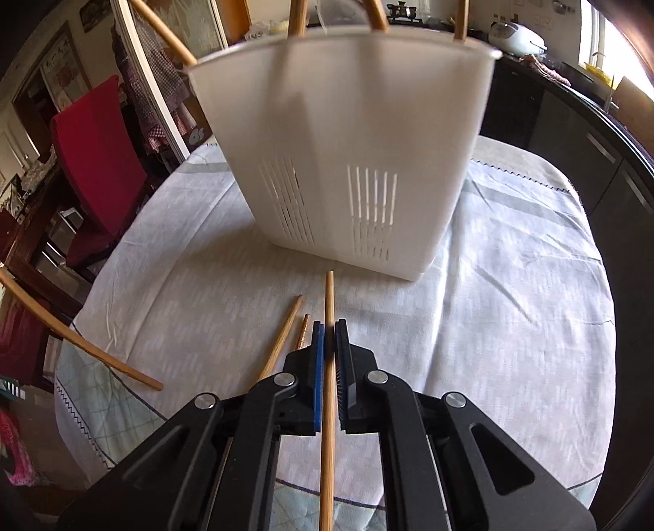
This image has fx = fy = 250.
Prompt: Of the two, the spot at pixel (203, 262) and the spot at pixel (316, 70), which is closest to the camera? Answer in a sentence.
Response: Checking the spot at pixel (203, 262) against the spot at pixel (316, 70), the one with less depth is the spot at pixel (316, 70).

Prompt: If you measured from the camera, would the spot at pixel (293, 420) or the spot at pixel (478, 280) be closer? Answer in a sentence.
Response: Between the spot at pixel (478, 280) and the spot at pixel (293, 420), the nearer to the camera turns out to be the spot at pixel (293, 420).

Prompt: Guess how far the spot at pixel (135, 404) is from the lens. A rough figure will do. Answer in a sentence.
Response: The distance from the camera to the spot at pixel (135, 404) is 15 cm.

